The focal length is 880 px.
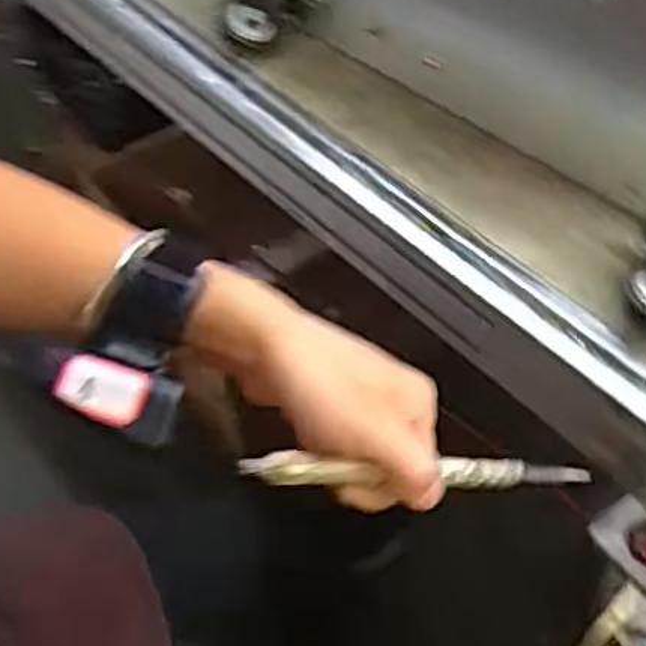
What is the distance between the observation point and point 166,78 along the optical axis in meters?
0.771

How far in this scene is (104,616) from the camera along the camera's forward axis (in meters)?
0.601

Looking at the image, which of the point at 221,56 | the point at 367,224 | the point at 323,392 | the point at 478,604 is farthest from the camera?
the point at 478,604

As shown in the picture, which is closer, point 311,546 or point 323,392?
point 323,392

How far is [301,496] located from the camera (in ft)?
3.942

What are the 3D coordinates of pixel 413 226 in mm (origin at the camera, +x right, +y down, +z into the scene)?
(64, -68, 617)

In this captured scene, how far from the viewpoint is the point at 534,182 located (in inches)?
24.57

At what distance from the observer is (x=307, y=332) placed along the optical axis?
40.5 cm

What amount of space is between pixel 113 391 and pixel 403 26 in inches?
15.97

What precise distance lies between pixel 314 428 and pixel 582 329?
0.746 feet

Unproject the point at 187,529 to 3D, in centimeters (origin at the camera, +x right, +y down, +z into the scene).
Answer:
(-18.2, 27.8, 122.4)

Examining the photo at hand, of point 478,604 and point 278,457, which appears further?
point 478,604

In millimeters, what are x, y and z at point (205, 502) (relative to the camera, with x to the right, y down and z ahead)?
(-159, 244, 1232)

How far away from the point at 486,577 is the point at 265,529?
0.987ft

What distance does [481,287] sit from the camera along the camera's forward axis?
0.575 m

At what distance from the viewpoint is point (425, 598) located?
1.129m

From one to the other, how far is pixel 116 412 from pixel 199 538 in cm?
86.7

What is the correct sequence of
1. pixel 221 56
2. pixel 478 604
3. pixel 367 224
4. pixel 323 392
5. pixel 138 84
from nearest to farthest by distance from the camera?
pixel 323 392
pixel 367 224
pixel 221 56
pixel 138 84
pixel 478 604

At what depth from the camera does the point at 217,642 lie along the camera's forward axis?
117.1 cm

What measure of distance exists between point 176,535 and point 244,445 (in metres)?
0.165

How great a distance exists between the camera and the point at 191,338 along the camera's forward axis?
411 millimetres

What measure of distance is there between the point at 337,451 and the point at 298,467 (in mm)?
19

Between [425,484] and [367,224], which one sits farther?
[367,224]
